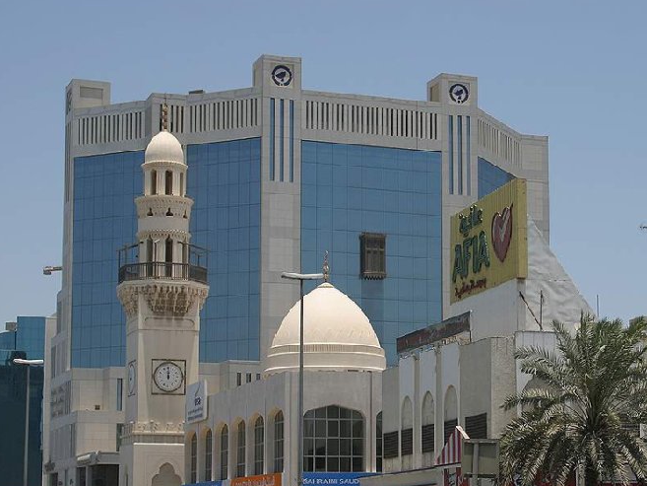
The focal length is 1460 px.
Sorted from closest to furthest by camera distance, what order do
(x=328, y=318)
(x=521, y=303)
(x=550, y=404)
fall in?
(x=550, y=404), (x=521, y=303), (x=328, y=318)

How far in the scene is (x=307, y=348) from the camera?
236 feet

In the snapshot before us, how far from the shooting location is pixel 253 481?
6989 cm

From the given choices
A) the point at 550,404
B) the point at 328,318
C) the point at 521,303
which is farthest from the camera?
the point at 328,318

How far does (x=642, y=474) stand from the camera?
43410 mm

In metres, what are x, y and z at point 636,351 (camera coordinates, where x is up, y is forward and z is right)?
(-3.34, 45.15, 9.67)

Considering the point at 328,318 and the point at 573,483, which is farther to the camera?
the point at 328,318

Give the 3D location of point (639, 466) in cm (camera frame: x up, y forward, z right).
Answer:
(-660, 4319, 933)

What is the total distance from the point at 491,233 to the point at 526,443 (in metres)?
13.5

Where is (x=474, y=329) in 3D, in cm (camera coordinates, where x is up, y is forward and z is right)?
(-338, 5715, 588)

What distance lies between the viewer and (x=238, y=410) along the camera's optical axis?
7389 cm

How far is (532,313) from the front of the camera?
52850mm

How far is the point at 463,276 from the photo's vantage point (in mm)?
58832

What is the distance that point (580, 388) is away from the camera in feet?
146

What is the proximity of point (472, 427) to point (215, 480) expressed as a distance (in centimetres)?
2863

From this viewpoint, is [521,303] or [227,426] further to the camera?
[227,426]

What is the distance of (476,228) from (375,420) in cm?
1414

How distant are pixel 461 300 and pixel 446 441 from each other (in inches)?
286

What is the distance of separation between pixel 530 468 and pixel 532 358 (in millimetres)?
6190

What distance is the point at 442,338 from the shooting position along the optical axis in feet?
185

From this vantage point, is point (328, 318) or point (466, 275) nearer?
point (466, 275)

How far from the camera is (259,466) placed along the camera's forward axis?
71447 mm

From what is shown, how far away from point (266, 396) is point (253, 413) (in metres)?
2.08
